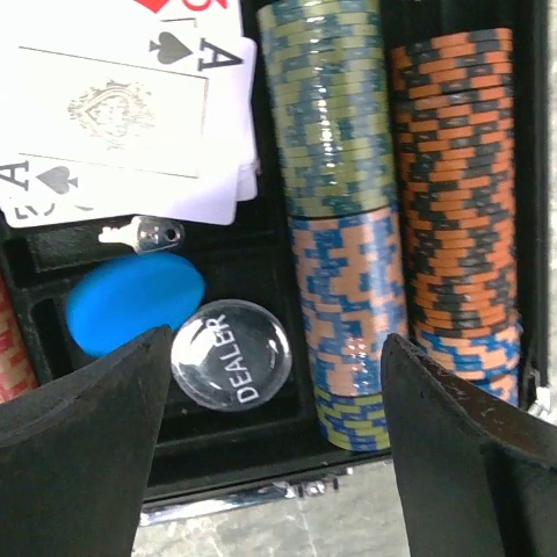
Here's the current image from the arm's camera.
Question: what's the side-to-side gap from the fingers to the blue disc
Report lengths in centimeters.
Answer: left 4.9 cm

Question: Compared with the jaws, is the case near [226, 453] on the left or the right?
Answer: left

Question: What forward advance puts the fingertips level with the blue disc in centimeters?
Answer: roughly 2.9 cm

Question: Camera-to-case near [226, 453] range in centimeters?
Answer: roughly 20.3 cm

